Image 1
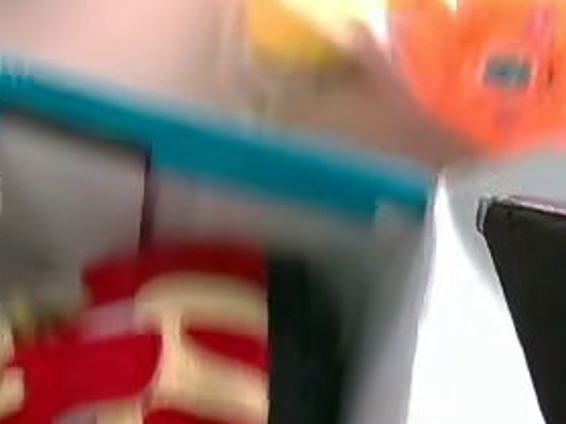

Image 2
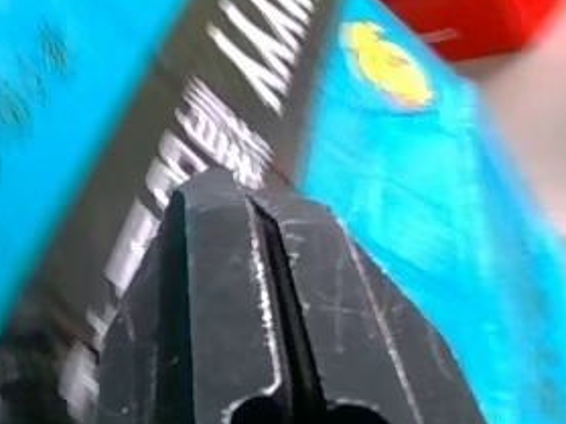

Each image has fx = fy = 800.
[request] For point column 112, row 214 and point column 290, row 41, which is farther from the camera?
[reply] point column 290, row 41
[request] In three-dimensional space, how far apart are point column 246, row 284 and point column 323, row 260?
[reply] about 0.3 inches
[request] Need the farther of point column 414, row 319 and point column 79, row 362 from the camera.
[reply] point column 79, row 362
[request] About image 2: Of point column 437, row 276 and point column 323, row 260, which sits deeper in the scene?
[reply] point column 437, row 276
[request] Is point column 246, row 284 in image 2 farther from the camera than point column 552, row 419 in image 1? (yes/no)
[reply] no
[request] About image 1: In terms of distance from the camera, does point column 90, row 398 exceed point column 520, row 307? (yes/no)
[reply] yes
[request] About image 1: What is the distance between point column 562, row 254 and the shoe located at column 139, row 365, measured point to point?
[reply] about 5.3 inches
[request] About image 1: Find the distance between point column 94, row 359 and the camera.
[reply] about 8.0 inches
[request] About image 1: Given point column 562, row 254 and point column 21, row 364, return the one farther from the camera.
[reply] point column 21, row 364
